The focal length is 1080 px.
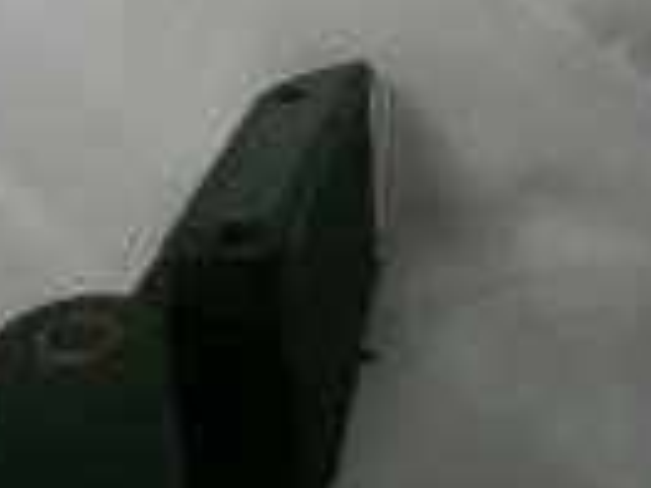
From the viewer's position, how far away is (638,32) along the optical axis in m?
0.114

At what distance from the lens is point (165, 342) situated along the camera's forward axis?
7.2 centimetres

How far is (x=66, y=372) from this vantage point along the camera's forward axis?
0.071 m

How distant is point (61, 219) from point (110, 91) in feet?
0.054

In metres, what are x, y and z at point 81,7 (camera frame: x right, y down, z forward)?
(-0.030, -0.030, 0.138)

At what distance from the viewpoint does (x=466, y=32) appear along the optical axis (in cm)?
11.9

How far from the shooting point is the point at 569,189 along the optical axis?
11.2 cm

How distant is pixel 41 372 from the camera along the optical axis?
0.232 ft

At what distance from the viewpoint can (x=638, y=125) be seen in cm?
11.2

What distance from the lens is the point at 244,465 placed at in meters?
0.080

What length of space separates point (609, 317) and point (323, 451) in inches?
1.38

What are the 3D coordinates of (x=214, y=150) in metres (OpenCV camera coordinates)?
(-0.012, -0.011, 0.126)

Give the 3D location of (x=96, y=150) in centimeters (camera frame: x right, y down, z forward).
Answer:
(-2.6, -1.1, 13.0)

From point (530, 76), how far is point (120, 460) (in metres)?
0.069

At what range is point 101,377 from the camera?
2.74 inches

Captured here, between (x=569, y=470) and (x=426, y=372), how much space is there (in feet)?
0.059
